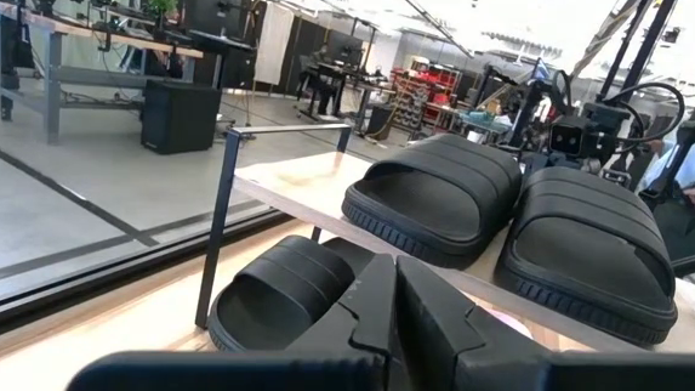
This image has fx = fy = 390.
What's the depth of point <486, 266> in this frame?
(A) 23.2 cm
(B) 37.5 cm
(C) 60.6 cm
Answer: A
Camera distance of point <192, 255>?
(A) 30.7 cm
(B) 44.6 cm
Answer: B
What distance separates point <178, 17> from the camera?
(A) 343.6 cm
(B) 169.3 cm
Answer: A
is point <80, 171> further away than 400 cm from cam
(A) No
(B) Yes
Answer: A
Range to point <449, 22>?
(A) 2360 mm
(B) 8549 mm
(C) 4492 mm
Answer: C
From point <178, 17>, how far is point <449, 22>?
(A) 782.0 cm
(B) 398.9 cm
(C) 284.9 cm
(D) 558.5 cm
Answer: C
